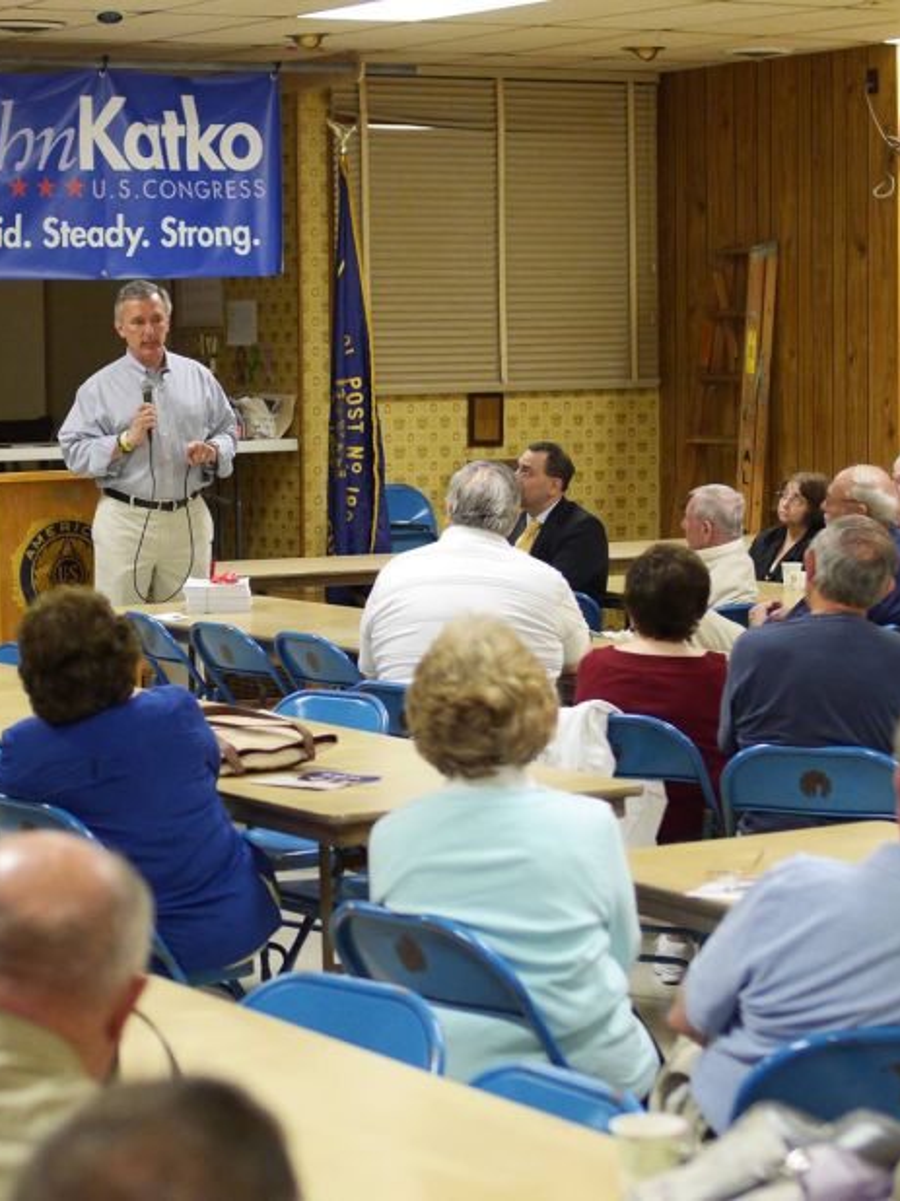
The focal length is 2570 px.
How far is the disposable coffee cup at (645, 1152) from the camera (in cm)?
225.2
